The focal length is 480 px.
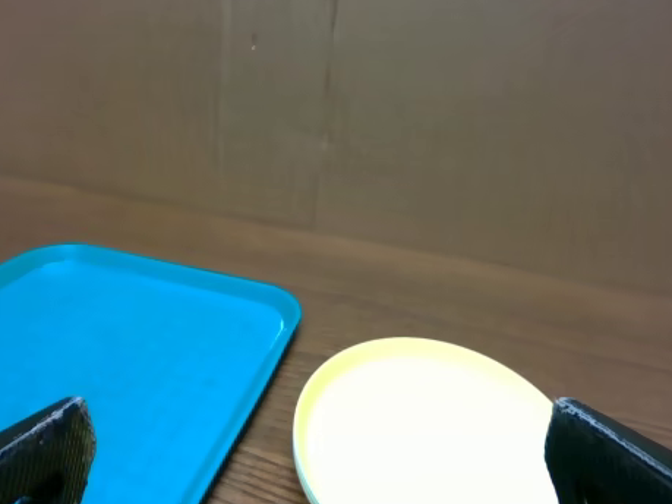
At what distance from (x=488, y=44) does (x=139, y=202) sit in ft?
1.662

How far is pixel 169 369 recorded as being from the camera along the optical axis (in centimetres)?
37.0

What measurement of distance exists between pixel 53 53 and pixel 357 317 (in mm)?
566

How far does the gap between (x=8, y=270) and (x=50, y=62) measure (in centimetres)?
35.6

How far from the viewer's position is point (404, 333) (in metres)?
0.457

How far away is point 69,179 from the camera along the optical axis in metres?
0.719

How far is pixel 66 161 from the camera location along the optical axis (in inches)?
27.84

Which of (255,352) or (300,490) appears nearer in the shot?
(300,490)

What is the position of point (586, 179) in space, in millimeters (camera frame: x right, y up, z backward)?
(291, 84, -560)

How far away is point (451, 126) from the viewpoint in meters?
0.569

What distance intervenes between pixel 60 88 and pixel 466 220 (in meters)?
0.596

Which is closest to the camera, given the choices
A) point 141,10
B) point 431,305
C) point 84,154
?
point 431,305

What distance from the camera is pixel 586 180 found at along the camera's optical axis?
560 mm

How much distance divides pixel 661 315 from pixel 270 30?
1.832ft

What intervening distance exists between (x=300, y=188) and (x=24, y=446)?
57.9cm

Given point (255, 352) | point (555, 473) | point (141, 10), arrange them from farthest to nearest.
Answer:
point (141, 10) → point (255, 352) → point (555, 473)

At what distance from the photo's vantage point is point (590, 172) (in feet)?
1.822

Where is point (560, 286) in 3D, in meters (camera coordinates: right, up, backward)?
(0.269, -0.041, -0.579)

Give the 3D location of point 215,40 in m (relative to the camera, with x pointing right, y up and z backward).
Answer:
(-0.151, 0.266, -0.587)

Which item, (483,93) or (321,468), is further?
(483,93)

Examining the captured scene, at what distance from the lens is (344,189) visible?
0.627 metres

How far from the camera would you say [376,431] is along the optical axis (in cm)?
33.0

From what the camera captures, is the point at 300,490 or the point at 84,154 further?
the point at 84,154
